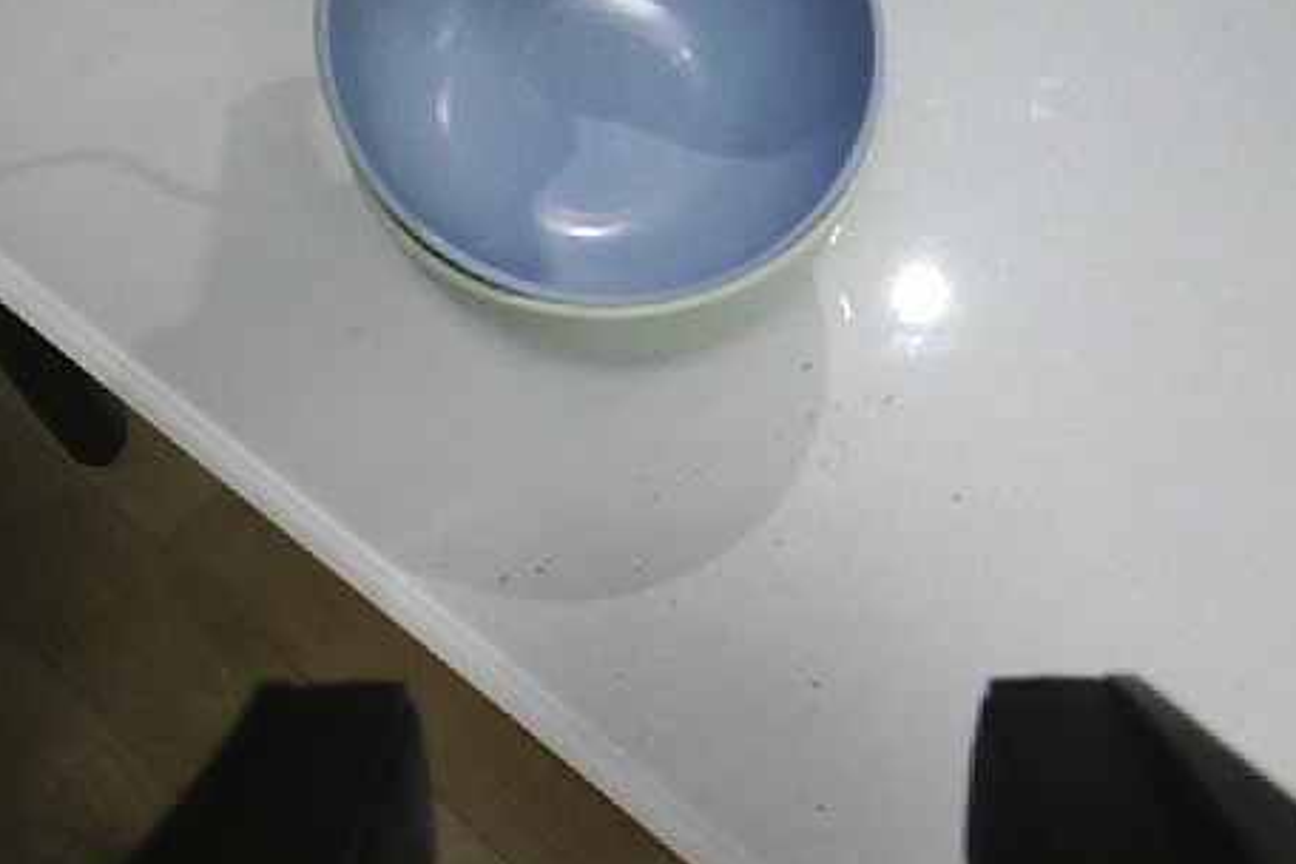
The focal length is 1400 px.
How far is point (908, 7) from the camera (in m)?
0.435
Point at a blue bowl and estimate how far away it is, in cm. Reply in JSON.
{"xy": [609, 112], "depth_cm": 39.2}
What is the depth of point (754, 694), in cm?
33.3
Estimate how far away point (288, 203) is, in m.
0.403
